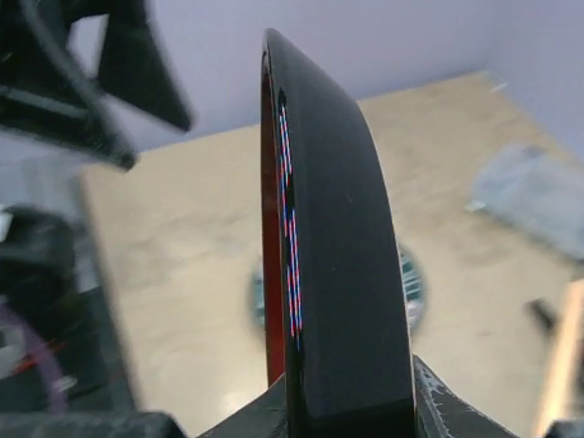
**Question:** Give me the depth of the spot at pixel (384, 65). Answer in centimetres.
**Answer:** About 94.5 centimetres.

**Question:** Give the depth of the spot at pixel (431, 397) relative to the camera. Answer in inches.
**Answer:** It's 3.8 inches away.

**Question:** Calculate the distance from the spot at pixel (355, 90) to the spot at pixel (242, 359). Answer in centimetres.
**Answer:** Roughly 53.5 centimetres in a straight line.

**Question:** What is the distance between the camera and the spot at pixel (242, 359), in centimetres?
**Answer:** Maybe 61.8 centimetres.

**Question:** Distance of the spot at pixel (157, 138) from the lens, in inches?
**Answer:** Estimated at 34.2 inches.

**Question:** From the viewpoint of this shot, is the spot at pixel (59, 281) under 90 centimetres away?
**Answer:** Yes.

